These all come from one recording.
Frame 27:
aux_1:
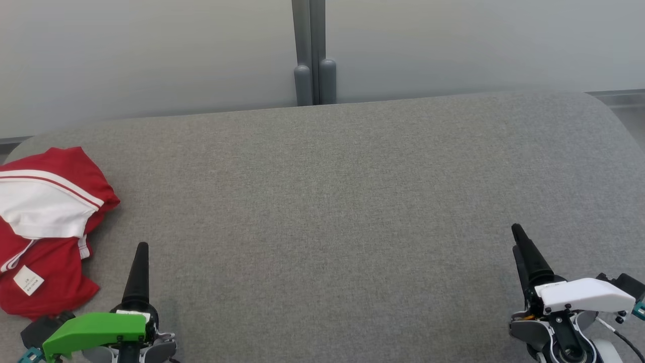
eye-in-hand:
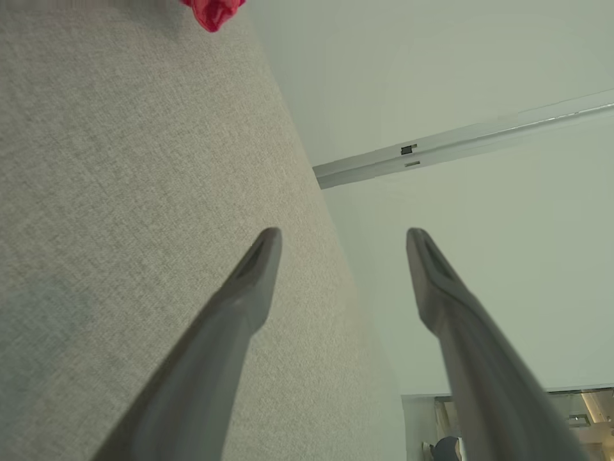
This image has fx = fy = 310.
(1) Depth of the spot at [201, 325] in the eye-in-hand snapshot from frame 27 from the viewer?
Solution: 7.2 centimetres
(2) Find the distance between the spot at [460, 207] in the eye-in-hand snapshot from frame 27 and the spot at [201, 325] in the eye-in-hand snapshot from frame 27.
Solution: 77.3 centimetres
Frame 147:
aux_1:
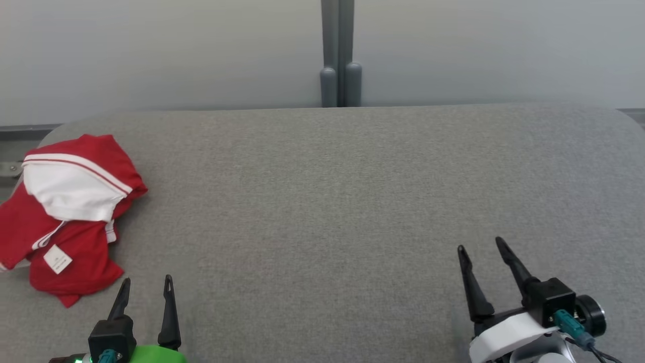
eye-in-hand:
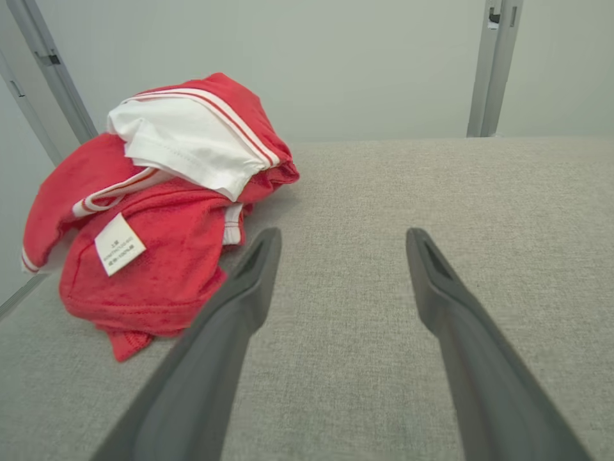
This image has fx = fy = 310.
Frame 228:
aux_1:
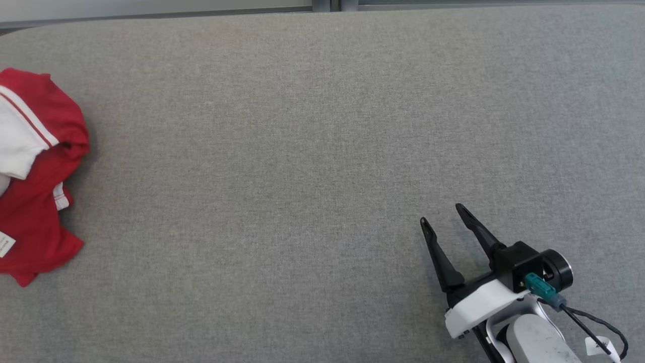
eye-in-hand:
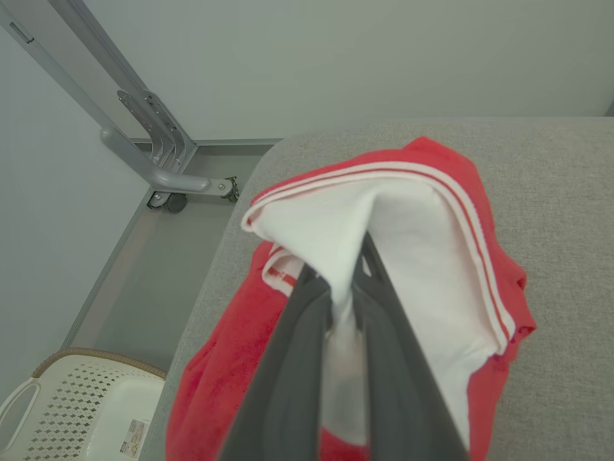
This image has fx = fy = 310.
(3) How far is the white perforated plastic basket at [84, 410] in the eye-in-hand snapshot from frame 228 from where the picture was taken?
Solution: 62.5 centimetres
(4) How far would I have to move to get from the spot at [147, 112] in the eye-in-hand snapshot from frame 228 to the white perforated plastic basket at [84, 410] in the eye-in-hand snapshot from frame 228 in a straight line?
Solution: 64.4 centimetres
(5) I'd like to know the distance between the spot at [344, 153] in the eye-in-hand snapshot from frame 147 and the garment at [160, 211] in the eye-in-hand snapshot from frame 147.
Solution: 25.4 centimetres
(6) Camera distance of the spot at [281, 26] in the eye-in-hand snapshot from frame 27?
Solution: 60.3 centimetres
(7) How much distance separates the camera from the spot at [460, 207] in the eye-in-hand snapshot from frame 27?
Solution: 73.0 centimetres
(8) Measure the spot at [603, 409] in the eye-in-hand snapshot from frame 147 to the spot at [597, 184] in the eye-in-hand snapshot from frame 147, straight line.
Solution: 22.6 centimetres
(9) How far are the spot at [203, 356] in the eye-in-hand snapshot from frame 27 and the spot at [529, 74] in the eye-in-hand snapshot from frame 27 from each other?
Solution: 72.6 centimetres
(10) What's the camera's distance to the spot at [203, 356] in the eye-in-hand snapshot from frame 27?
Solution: 6.6 centimetres
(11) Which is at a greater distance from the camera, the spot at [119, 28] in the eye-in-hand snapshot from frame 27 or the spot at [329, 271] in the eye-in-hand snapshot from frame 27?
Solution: the spot at [329, 271] in the eye-in-hand snapshot from frame 27
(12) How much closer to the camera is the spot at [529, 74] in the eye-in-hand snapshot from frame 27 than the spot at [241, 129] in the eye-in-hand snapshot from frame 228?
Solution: 24.5 centimetres
